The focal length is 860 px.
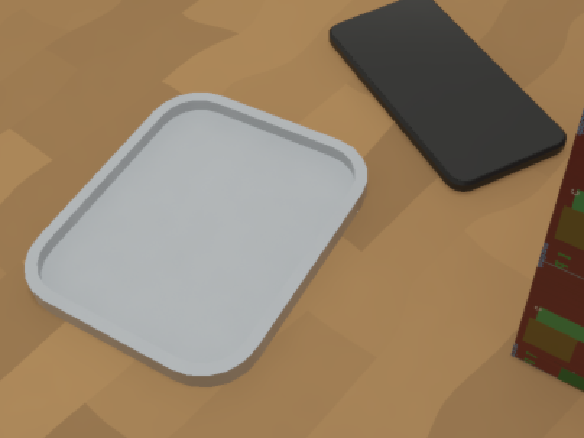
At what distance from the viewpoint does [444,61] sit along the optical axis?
0.510m

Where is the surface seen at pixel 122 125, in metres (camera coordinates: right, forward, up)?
(-0.100, 0.503, 0.055)

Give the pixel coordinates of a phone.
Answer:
(445, 93)

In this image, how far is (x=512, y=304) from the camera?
1.361 feet

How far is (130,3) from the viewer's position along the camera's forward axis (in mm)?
574

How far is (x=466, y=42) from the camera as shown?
0.519 m

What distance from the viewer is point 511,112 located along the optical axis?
482 millimetres

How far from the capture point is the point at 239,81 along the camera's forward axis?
52.1cm

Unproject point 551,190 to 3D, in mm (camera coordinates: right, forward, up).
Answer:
(134, 457, 15)

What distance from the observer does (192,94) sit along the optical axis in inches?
19.67

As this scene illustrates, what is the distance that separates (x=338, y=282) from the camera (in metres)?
0.427

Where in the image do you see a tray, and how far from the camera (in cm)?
(198, 236), 44.5 cm
